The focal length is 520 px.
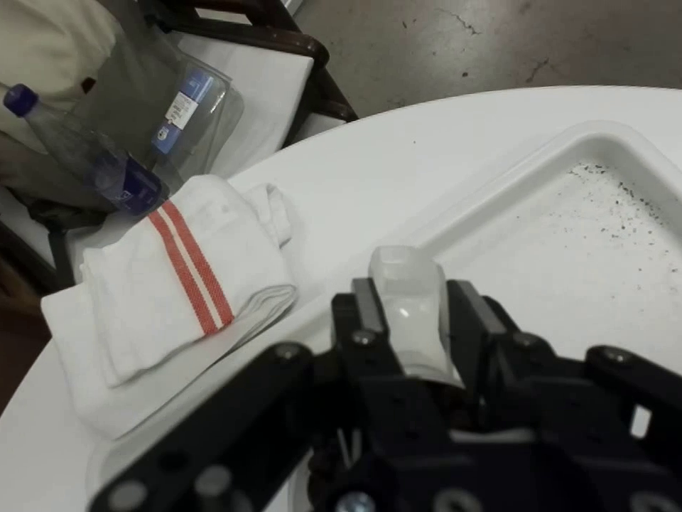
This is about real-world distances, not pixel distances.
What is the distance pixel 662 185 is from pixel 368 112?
45.82 inches

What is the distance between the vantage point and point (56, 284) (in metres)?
0.766

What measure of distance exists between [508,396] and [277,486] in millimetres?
54

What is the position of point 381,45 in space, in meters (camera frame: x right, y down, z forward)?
(0.114, -0.604, 1.508)

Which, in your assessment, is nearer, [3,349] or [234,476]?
[234,476]

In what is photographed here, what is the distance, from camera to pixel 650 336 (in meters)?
0.331

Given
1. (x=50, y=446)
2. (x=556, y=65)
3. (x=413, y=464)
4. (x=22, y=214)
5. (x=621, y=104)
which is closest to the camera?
(x=413, y=464)

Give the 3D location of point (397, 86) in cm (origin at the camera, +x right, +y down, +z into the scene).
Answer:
(15.3, -46.6, 144.1)

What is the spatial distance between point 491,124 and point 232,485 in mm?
385

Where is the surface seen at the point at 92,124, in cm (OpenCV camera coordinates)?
(-31.2, -16.6, 64.0)

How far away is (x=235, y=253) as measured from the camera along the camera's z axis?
39.6 centimetres

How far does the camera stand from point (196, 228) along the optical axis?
41.8cm

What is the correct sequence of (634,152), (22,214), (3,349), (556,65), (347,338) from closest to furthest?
(347,338), (634,152), (3,349), (22,214), (556,65)

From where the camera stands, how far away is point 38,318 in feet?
2.128

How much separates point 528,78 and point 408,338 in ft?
4.413

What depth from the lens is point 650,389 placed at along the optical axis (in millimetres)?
113

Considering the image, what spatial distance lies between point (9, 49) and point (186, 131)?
0.238 metres

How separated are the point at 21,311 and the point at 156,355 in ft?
1.259

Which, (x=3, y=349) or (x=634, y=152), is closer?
(x=634, y=152)

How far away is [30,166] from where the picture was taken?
0.657 meters

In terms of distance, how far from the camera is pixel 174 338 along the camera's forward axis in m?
0.373

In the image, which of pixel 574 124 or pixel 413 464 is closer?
pixel 413 464

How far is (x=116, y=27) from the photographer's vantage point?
659 mm
